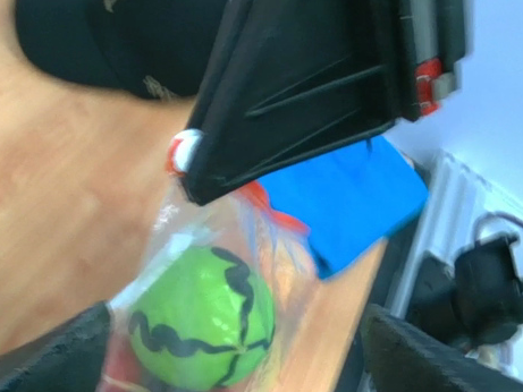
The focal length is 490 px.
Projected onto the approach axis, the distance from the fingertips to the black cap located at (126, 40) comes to 41.3 centimetres.
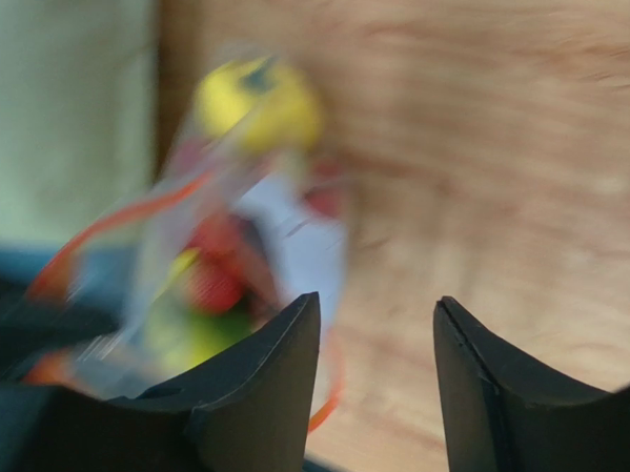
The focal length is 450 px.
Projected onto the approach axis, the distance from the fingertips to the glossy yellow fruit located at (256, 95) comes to 19.2 centimetres.
